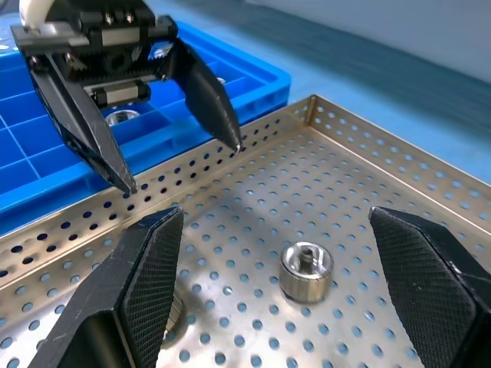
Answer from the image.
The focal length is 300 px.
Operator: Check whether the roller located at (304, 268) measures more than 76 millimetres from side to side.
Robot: No
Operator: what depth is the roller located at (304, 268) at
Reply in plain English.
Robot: It's 196 millimetres away.
